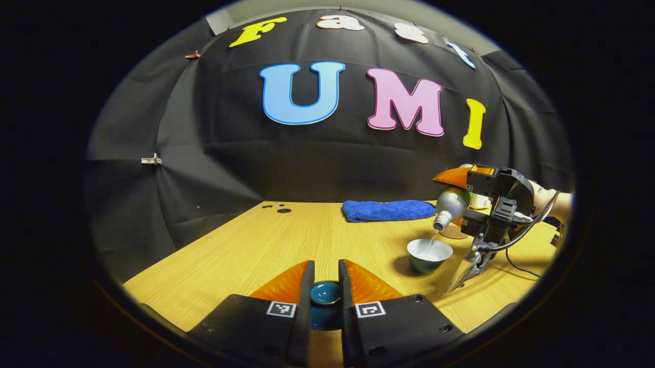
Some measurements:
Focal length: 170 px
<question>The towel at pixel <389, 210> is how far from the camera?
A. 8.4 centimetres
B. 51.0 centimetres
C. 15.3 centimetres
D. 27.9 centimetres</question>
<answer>B</answer>
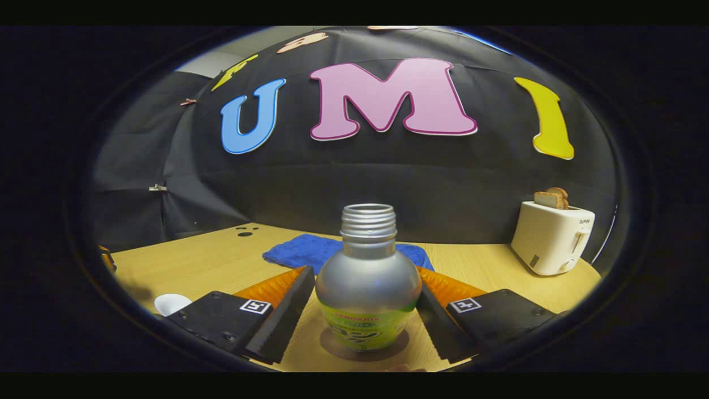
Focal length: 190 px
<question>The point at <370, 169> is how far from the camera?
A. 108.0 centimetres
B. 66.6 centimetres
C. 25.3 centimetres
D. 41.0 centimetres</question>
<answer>D</answer>
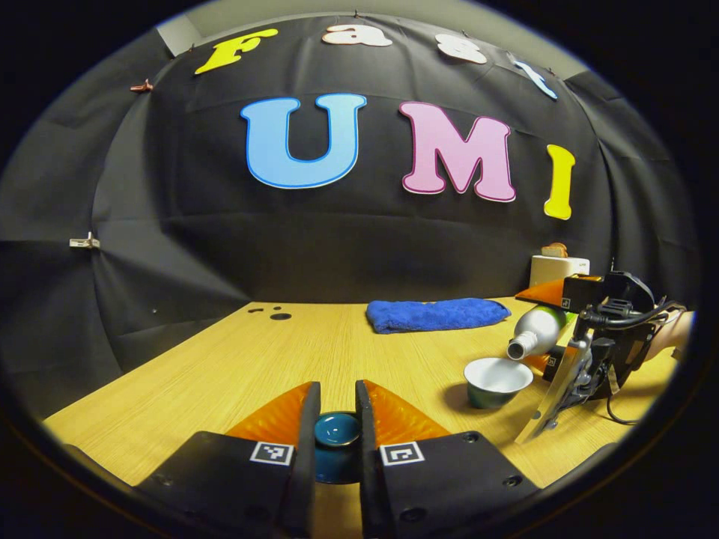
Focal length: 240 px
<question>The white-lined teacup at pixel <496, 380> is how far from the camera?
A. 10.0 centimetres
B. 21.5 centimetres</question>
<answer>B</answer>
